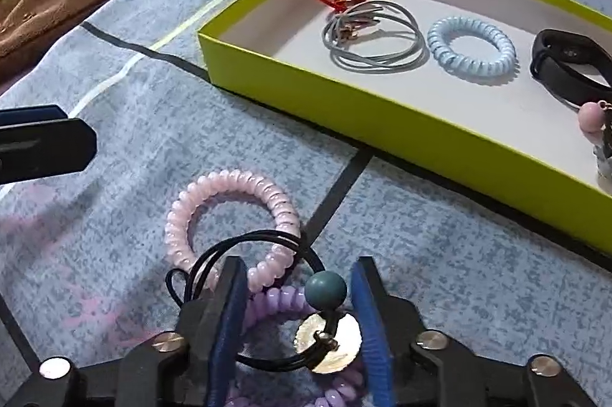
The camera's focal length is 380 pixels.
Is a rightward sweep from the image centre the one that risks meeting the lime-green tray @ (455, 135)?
Yes
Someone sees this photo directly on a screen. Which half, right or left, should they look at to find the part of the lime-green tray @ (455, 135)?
Right
